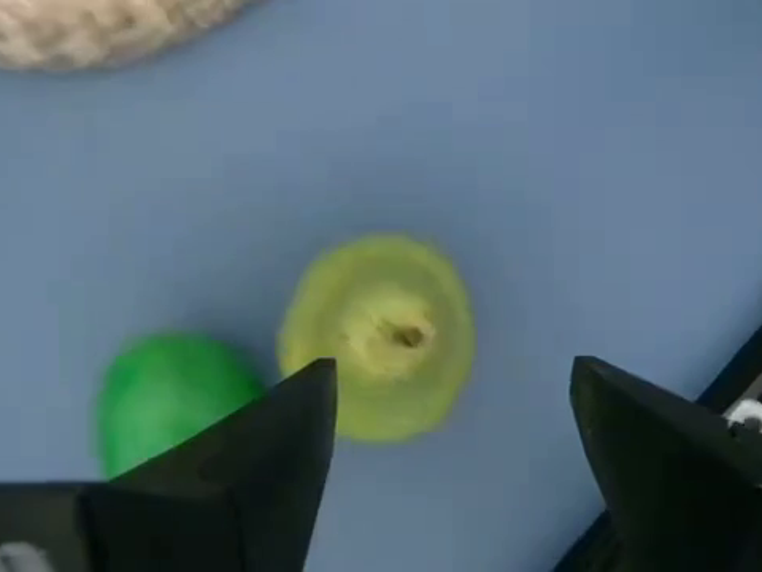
[request] Describe the pear's position with the gripper's fingertips as the reference point: three values x, y, z in inches, camera axes x right, y down, z forward.
[reply] (-0.9, 0.1, 4.2)
[request] In the camera's frame, with x right, y down, z forward, what is the (x, y, z) position of the lime in inches?
[reply] (-3.2, 1.5, 7.1)
